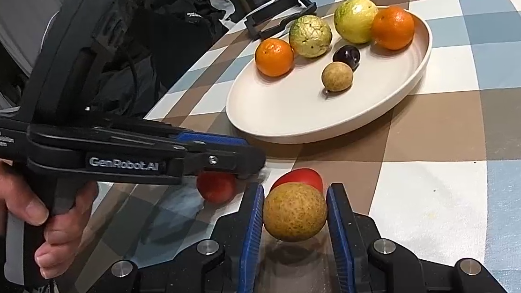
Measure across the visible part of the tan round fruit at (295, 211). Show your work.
Actual size ≈ 2.6 cm
Opposite edges: (295, 182), (295, 242)
Size in pixels = 242 - 182 = 60 px
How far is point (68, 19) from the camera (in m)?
0.104
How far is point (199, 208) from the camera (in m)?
0.217
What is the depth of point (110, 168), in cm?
11.0
